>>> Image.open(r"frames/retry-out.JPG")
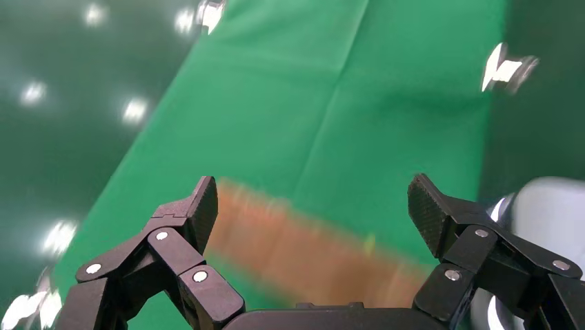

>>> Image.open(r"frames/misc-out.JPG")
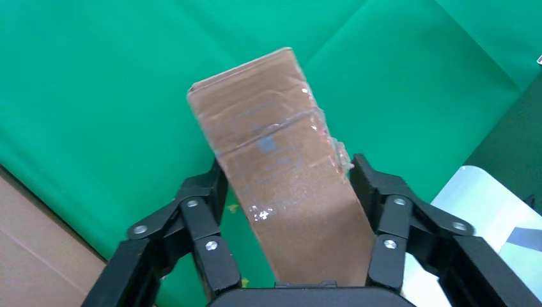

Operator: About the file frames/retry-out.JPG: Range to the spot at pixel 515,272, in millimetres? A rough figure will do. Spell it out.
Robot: ninety-five millimetres
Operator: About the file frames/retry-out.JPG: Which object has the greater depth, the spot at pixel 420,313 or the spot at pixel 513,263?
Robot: the spot at pixel 513,263
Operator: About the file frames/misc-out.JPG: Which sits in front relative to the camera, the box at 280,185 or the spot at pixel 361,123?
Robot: the box at 280,185
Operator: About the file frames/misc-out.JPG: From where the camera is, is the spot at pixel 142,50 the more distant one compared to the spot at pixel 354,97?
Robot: no
